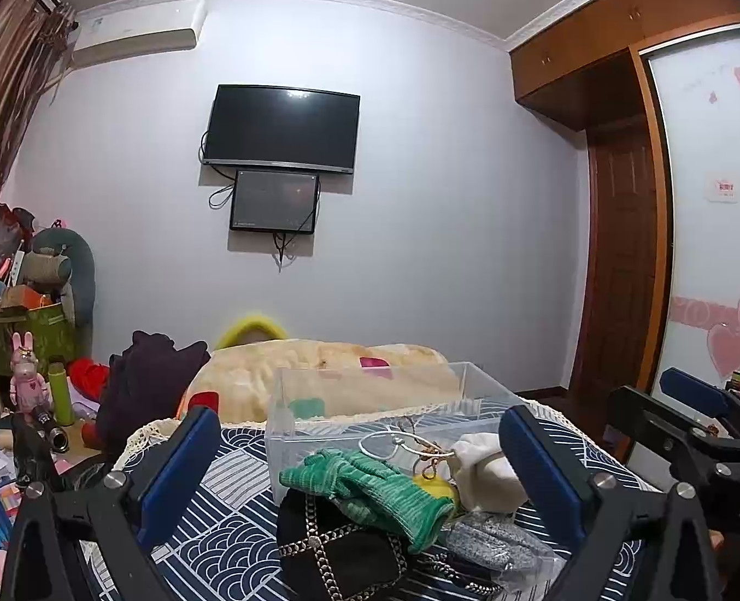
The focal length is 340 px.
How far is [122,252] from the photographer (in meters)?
1.337

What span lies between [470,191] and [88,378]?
200.0cm

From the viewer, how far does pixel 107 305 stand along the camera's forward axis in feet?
4.398

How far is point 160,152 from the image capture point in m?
1.325

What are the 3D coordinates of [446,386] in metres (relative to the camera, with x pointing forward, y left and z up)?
(0.440, -0.104, -0.116)

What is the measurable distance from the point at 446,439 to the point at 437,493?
58mm

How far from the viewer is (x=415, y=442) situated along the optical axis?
268 millimetres

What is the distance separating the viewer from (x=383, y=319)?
69.89 inches

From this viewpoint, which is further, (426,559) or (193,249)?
(193,249)

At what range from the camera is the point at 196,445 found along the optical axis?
87mm

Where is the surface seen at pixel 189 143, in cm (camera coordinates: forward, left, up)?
(136.7, 88.4, 78.9)

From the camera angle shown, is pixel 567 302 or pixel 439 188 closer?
pixel 439 188

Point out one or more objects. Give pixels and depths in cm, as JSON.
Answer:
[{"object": "navy-and-white wave-patterned cloth", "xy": [229, 551], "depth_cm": 19.1}, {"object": "green knitted glove", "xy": [377, 485], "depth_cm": 18.2}]

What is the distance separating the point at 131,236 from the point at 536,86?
2.482m

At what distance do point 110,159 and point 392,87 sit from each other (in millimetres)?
1573

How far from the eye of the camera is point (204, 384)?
680 mm

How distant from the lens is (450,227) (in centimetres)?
181.1

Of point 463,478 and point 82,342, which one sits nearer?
point 463,478
